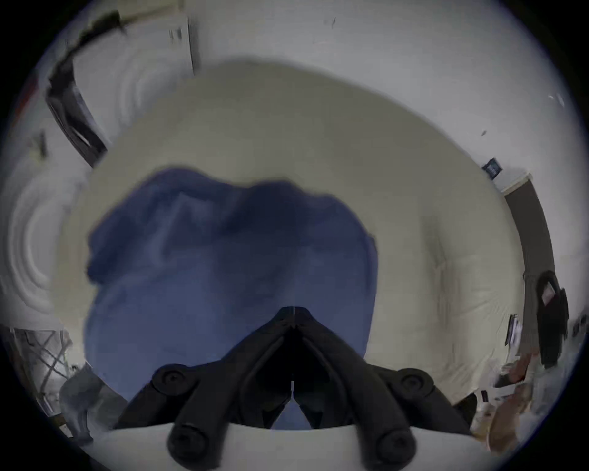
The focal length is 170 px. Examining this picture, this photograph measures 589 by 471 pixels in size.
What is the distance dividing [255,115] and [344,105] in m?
0.263

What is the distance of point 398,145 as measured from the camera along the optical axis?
1.196ft

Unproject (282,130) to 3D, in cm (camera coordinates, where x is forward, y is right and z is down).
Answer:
(29.8, -2.4, -20.5)

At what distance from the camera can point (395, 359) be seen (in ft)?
0.660

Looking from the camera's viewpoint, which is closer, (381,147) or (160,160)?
(160,160)

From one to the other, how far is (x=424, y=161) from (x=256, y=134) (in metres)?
0.446

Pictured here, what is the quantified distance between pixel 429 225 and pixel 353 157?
21.2 cm

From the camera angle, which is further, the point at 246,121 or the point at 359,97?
the point at 359,97

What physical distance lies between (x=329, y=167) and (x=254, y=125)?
0.170 meters

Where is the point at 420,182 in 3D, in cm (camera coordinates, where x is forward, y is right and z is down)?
(32.9, 29.7, -12.6)

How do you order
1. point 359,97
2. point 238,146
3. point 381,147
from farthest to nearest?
point 359,97, point 381,147, point 238,146

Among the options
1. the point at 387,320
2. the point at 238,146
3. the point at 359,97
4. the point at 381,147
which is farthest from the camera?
the point at 359,97

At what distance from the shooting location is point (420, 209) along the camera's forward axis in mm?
299

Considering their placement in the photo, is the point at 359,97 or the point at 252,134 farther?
the point at 359,97

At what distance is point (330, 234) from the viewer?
254 millimetres

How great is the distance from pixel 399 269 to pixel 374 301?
0.242 ft

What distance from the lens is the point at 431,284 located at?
10.28 inches

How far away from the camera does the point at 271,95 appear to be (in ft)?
1.124

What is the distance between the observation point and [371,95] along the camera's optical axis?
480 mm

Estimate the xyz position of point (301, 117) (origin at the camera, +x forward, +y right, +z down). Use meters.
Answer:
(0.324, 0.014, -0.259)

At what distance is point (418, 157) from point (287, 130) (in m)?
0.364

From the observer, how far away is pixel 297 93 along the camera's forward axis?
0.365 metres

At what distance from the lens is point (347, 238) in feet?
0.836
